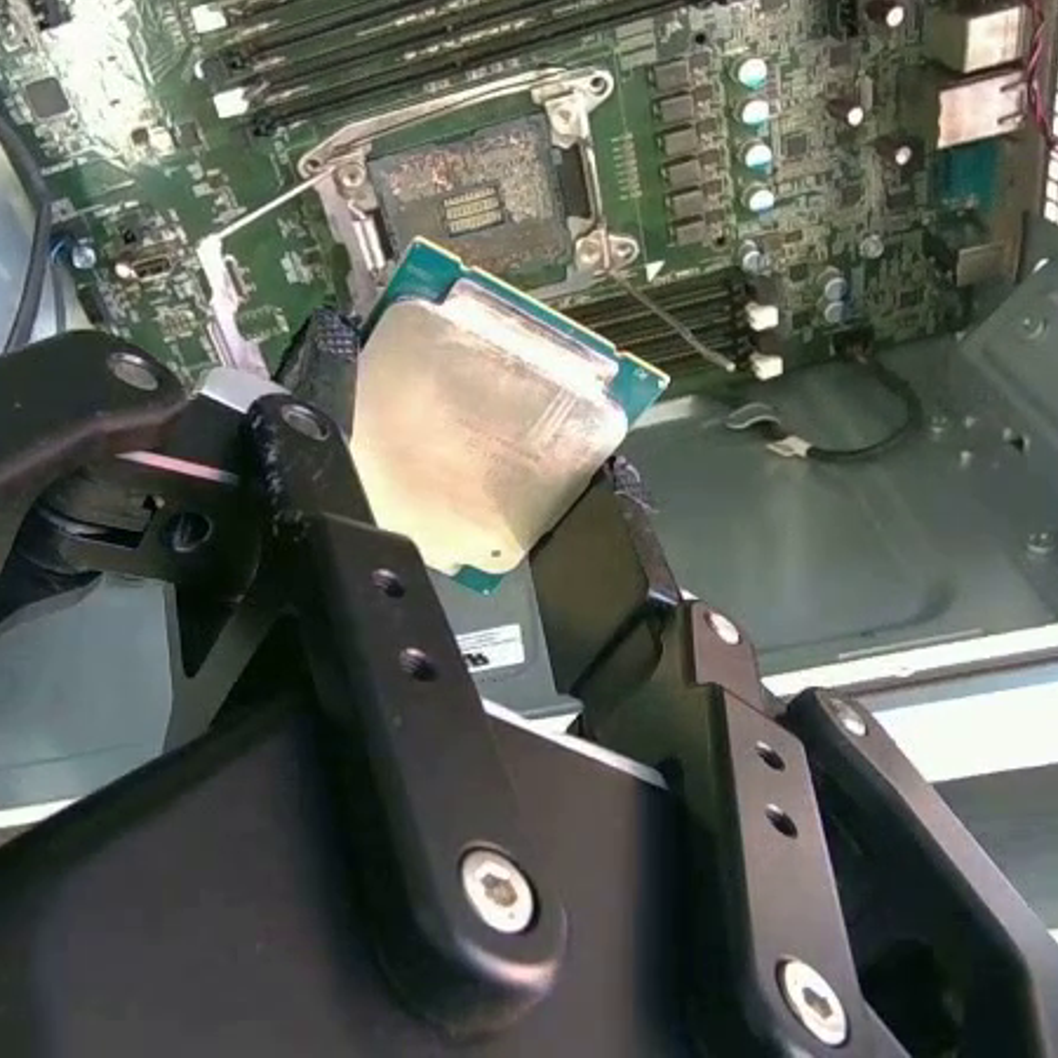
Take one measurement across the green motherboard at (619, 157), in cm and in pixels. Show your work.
Real size ≈ 30.7 cm
Edge pixels: (41, 157), (1023, 157)
Size in the image = 1023 − 41 = 982 px
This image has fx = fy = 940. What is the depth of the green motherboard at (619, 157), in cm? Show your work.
Distance from the camera = focal length × real size ÷ size in the image = 940 × 30.7 ÷ 982 = 29.4 cm
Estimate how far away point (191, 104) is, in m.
0.29
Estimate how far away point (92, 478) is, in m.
0.10
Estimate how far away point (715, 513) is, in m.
0.30
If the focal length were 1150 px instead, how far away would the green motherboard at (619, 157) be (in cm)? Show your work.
Distance from the camera = focal length × real size ÷ size in the image = 1150 × 30.7 ÷ 982 = 36.0 cm
